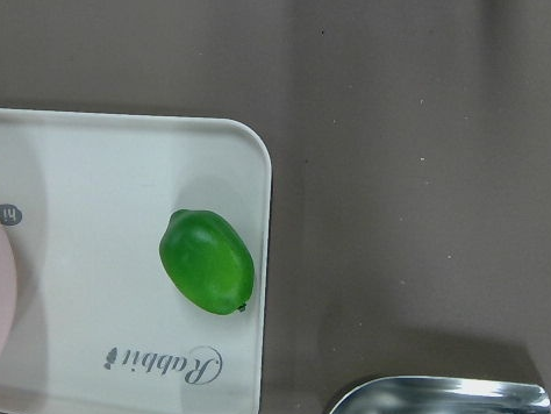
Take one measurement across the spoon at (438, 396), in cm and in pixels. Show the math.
Physical size ≈ 12.6 cm
Edge pixels: (342, 396), (548, 396)
Size in pixels = 548 - 342 = 206 px
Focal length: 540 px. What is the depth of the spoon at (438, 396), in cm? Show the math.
Depth = focal length · physical size / size in pixels = 540 · 12.6 / 206 = 33.0 cm
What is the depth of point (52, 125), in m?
0.395
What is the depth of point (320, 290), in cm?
35.9
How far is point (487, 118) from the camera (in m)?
0.339
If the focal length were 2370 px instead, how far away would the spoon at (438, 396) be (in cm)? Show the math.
Depth = focal length · physical size / size in pixels = 2370 · 12.6 / 206 = 145.0 cm
